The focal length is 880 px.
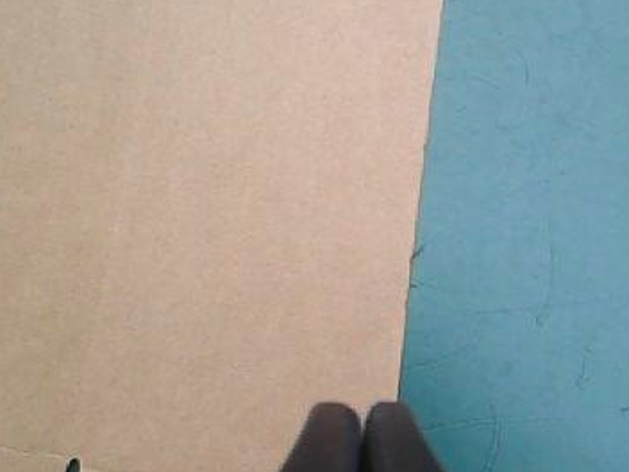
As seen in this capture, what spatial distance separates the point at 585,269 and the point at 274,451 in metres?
0.117

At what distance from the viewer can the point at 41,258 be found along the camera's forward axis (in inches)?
11.81

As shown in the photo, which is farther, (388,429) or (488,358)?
(488,358)

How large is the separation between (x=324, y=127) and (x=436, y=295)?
0.068 m

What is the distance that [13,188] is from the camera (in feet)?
0.999

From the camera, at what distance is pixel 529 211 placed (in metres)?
0.290

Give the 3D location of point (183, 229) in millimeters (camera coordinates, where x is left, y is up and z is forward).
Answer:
(44, 2, 298)

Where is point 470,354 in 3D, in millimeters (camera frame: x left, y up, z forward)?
(-51, -39, 285)

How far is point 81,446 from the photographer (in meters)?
0.289

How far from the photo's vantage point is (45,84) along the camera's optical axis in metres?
0.310

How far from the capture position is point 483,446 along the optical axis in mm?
280

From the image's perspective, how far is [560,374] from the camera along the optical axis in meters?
0.282

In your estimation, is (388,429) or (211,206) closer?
(388,429)

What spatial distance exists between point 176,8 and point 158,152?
52 mm

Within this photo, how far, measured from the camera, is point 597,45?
0.972 ft

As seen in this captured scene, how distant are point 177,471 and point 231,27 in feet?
0.492

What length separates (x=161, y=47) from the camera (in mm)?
309

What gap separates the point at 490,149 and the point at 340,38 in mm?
64

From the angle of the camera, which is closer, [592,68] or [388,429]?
[388,429]

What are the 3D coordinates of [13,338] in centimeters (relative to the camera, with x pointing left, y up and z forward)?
(9.9, -3.4, 29.7)

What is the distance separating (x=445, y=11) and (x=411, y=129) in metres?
0.043
